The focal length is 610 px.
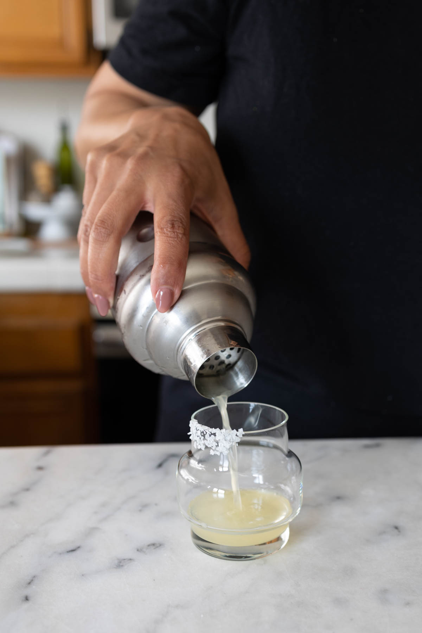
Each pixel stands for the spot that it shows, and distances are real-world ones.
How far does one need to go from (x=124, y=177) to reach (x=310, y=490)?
1.12 feet

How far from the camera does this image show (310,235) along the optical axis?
0.76 metres

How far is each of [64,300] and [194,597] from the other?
1546 millimetres

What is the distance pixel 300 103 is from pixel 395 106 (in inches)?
4.4

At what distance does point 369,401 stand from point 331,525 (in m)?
0.31

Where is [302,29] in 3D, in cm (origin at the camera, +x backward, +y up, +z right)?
(-72, 34, 11)

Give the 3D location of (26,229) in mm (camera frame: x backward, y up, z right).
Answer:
(-2434, 351, -740)

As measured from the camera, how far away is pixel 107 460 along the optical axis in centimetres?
64

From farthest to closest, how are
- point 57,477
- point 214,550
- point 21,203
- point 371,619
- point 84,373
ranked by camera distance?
point 21,203
point 84,373
point 57,477
point 214,550
point 371,619

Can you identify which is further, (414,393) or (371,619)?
(414,393)

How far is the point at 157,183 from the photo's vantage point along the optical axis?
562 mm

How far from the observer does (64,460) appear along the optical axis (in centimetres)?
64

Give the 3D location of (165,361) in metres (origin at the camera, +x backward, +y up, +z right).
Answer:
(-0.50, -0.04, -0.04)

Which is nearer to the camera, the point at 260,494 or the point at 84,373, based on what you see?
the point at 260,494

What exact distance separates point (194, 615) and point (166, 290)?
23cm

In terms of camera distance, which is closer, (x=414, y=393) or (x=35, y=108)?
(x=414, y=393)

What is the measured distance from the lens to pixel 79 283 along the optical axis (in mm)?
1847

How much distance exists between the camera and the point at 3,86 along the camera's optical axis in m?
2.42

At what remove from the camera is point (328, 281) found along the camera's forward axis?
771 mm

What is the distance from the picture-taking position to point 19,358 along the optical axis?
6.20 feet

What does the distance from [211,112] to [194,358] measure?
7.08ft

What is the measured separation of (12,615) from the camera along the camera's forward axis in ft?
1.33

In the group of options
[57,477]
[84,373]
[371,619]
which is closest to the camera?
[371,619]
